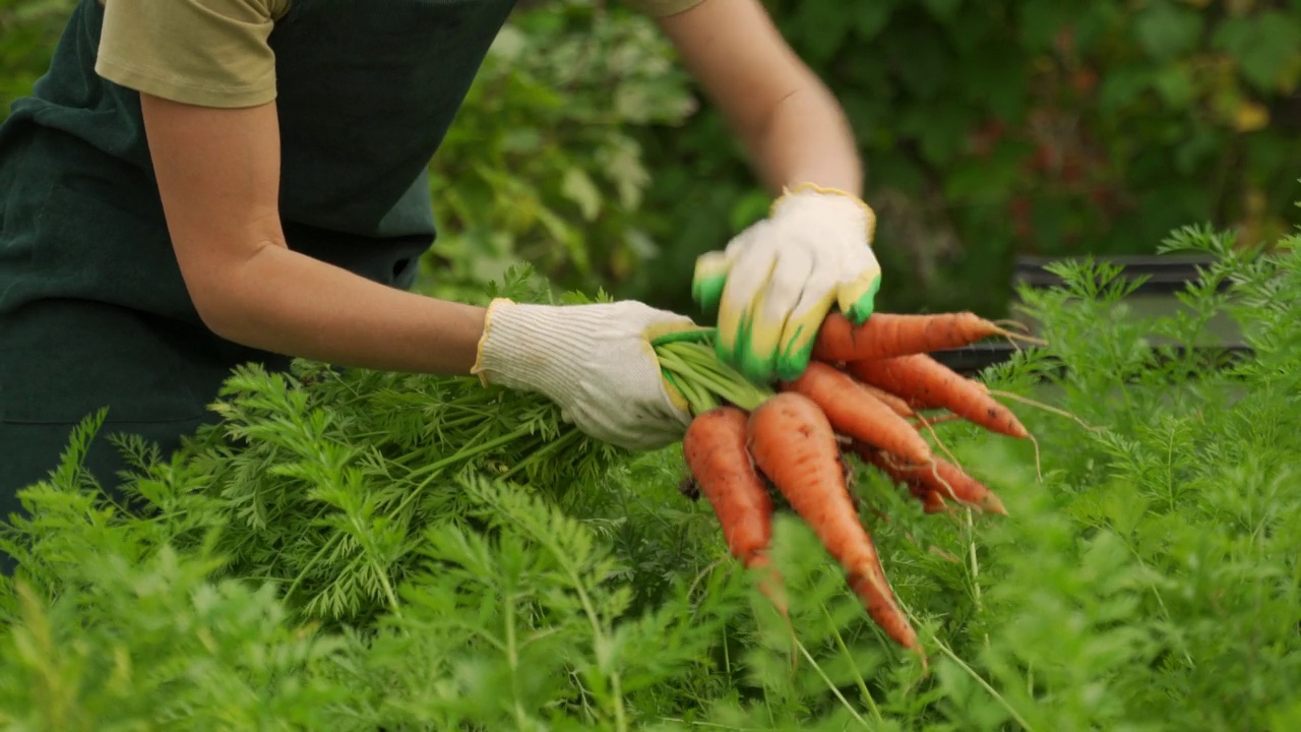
Input: Estimate the actual length of the carrot at 823,499.
Output: 0.7 ft
Input: How far off is the white work glove at 589,366 from whoever took this picture?
Output: 5.0 ft
Input: the bunch of carrots at 826,427, width
Output: 0.8 ft
